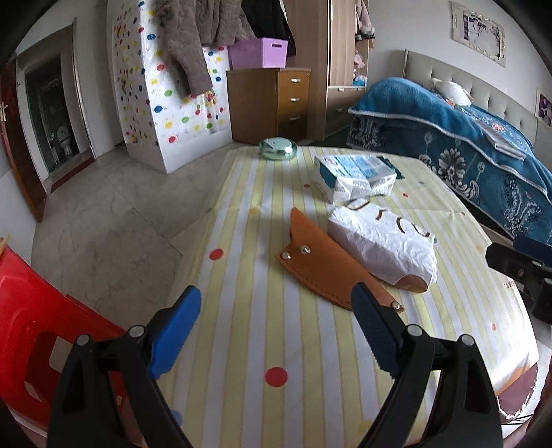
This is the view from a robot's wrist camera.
The z-distance from the camera to the wooden drawer chest at pixel column 272, row 103 is 115 cm.
In reality, the green round tin at pixel column 277, row 148 is 7 cm wide.
For the yellow striped table at pixel column 293, row 344 versus the white crumpled paper bag at pixel column 383, row 241, the deeper object is the white crumpled paper bag.
Between the green round tin at pixel column 277, row 148 and the brown leather sheath at pixel column 324, row 272, the lens is nearest to the brown leather sheath.
